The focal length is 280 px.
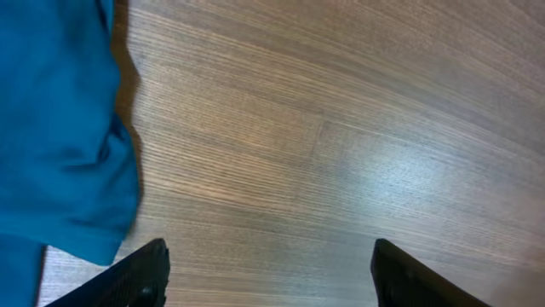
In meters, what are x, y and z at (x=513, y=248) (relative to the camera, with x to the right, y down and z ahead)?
(0.327, 0.129, 0.372)

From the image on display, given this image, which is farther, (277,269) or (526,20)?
(526,20)

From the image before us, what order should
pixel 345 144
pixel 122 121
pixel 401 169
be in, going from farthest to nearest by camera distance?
pixel 401 169
pixel 345 144
pixel 122 121

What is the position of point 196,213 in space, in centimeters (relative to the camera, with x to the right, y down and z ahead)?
(-6.8, 5.3, 24.4)

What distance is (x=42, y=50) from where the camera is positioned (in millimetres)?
157

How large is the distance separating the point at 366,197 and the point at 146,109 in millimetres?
227

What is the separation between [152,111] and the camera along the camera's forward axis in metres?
0.221

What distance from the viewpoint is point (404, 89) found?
0.281 metres

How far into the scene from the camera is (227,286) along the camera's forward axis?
0.265 meters

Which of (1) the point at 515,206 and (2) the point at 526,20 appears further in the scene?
(1) the point at 515,206

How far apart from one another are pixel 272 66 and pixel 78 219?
7.47 inches

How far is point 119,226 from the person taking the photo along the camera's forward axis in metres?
0.210

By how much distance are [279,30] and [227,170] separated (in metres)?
0.130

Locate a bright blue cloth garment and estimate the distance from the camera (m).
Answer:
[51,128], 0.180 m

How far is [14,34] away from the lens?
0.492 feet

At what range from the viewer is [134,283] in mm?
72

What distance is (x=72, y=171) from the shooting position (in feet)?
0.610

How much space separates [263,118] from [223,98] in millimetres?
39
